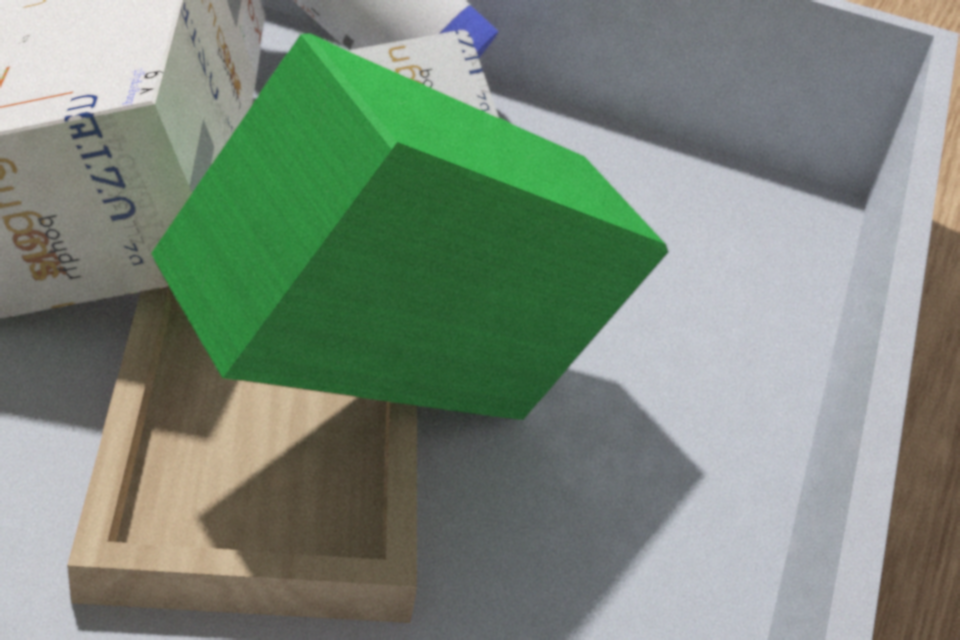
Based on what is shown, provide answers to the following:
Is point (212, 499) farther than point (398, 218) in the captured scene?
Yes

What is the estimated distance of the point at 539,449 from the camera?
1.216 feet

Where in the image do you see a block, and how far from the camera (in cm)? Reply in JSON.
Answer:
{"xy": [398, 244], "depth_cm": 28.9}

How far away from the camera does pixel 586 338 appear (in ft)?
1.196

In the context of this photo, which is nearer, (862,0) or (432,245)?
(432,245)

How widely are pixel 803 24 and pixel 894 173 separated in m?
0.081

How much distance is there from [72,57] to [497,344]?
0.477ft

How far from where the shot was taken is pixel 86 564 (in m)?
0.298

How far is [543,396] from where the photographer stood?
37.5 centimetres

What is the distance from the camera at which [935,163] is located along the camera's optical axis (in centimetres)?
39.0

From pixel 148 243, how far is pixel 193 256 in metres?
0.060

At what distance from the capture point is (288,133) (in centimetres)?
28.7

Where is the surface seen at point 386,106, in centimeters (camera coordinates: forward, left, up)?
(28.3, 2.1, 4.8)

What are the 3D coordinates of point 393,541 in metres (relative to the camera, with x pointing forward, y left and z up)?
(0.317, 0.022, -0.056)

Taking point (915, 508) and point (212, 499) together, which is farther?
point (915, 508)

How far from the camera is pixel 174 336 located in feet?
1.248

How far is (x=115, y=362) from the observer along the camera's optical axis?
37.2 cm

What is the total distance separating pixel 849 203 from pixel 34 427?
0.322 m
